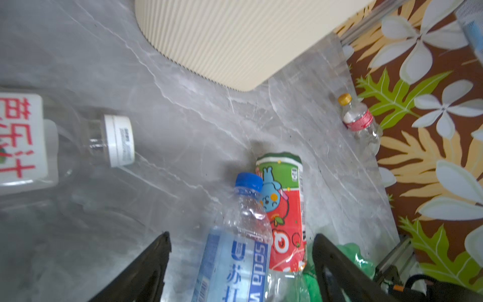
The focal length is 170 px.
Operator: What horizontal-and-vertical displacement aligns the gripper with the white cap near (119, 135), in centimeters?
Robot: Move 9.2 centimetres to the left and 3.8 centimetres up to align with the white cap near (119, 135).
Operator: From this vantage point, how far off is the white cap near (119, 135), in centimeters?
Robot: The camera is 12.9 centimetres from the white cap near (119, 135).
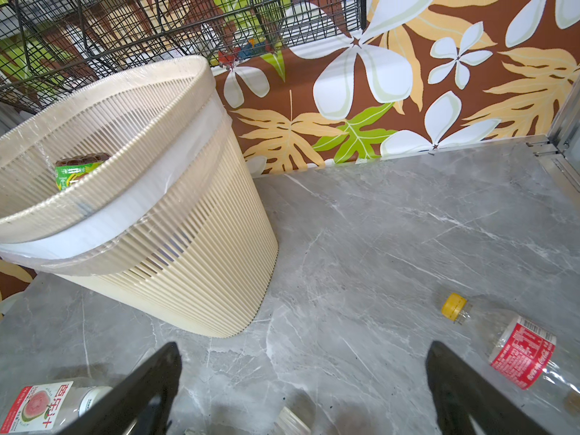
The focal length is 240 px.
Operator: From this vantage point, how far off is the beige slatted plastic bin near (157, 233), in centimeters?
Robot: The camera is 20.7 centimetres from the beige slatted plastic bin near (157, 233).
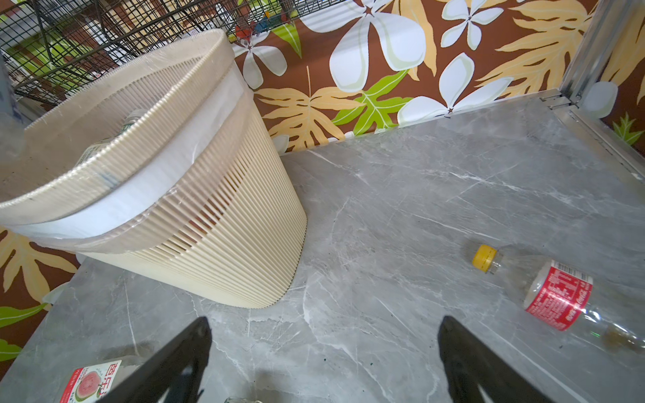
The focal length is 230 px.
Operator: From this vantage point, how far off is the red label near (556, 307), in centimeters?
Robot: The camera is 22.3 centimetres from the red label near (556, 307).
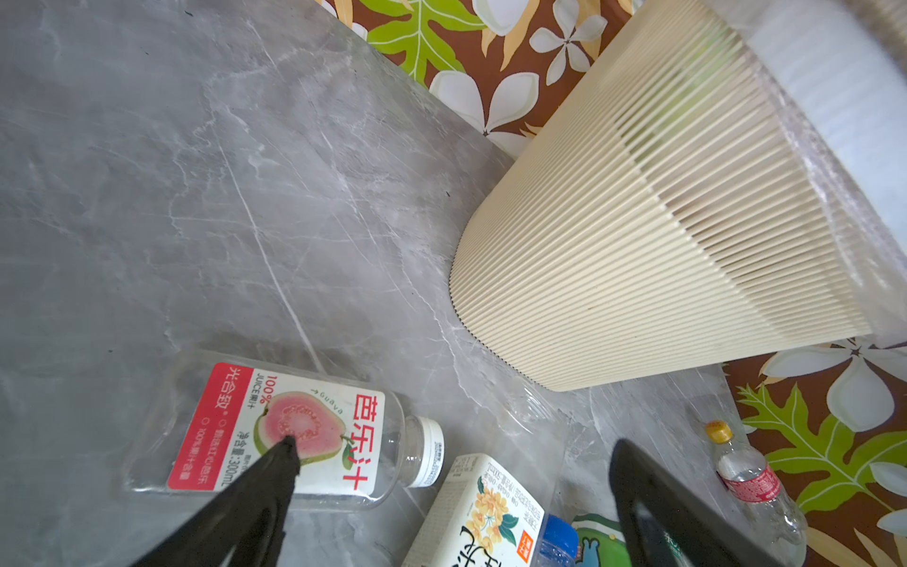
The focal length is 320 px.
Operator: From this vantage point, how far off is the guava bottle near (234, 402), in centimeters?
Robot: The camera is 15.5 centimetres from the guava bottle near (234, 402).
